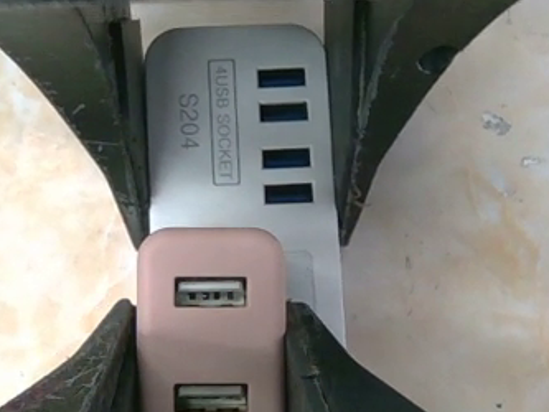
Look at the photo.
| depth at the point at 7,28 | 12 centimetres. |
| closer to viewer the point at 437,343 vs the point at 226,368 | The point at 226,368. |
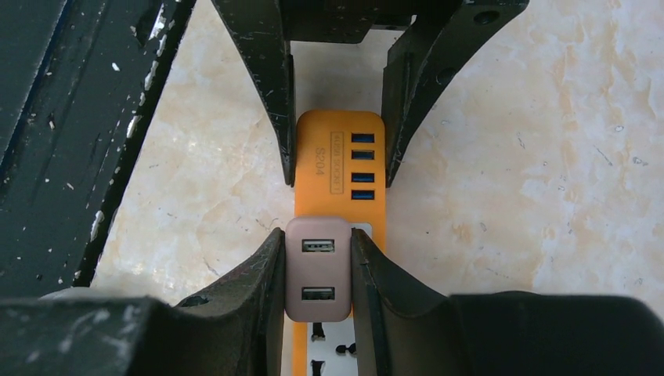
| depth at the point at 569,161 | 22 centimetres. |
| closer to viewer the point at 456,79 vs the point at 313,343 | The point at 313,343. |
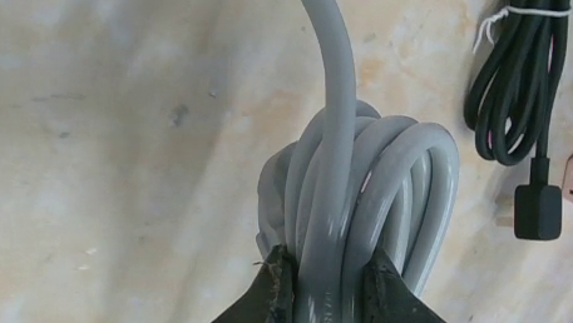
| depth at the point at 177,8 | 17 centimetres. |
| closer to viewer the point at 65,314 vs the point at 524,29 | The point at 65,314. |
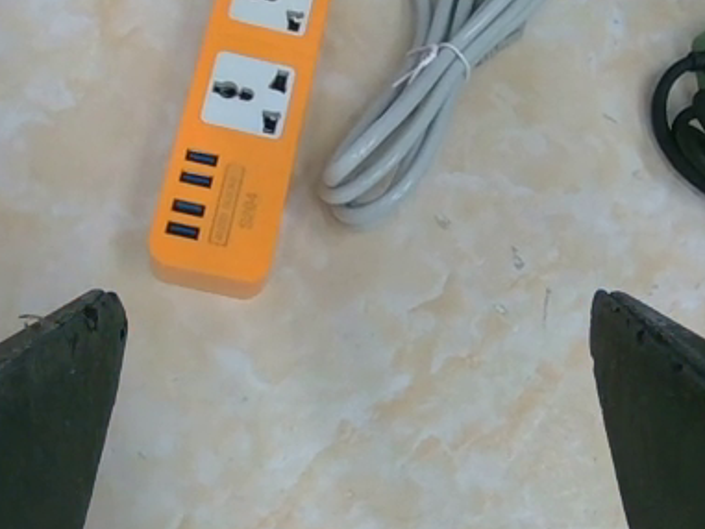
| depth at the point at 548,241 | 37 centimetres. |
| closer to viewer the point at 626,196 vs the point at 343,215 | The point at 343,215. |
